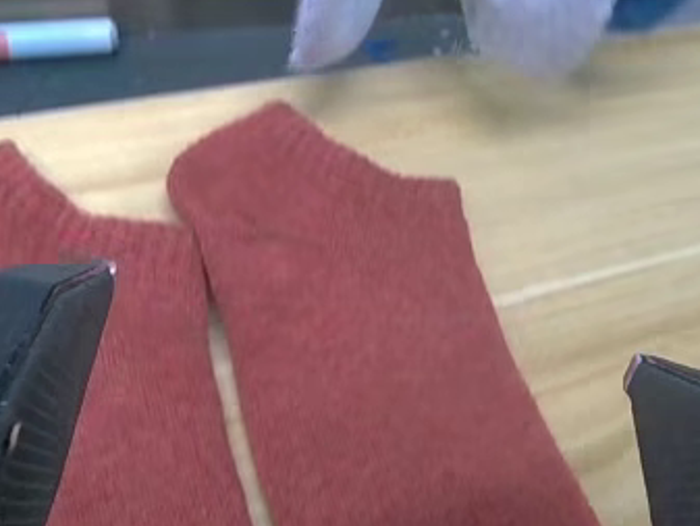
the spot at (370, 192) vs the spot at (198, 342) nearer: The spot at (198, 342)
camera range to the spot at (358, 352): 23.6 cm
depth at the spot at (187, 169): 26.0 cm
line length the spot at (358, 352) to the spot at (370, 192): 6.2 cm
